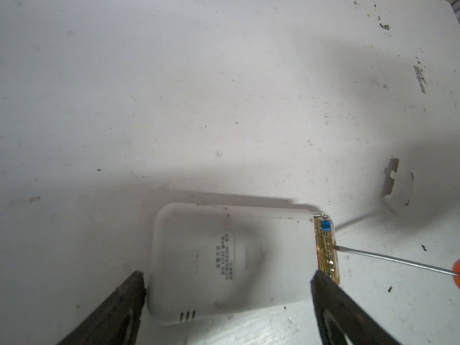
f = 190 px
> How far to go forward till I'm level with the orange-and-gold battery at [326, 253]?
0.034 m
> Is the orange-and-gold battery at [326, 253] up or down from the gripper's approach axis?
Down
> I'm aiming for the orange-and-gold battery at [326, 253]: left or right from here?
Right
